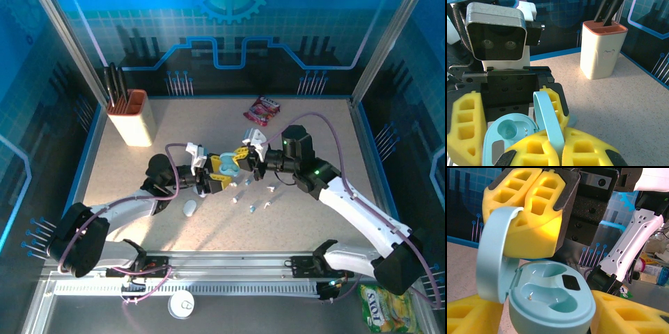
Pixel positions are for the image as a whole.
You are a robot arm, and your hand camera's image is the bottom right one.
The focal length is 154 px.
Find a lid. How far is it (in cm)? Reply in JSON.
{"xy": [493, 262], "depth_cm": 5.1}
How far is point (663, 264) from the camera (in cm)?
111.6
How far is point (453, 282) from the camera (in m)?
0.453
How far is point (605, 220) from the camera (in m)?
0.693
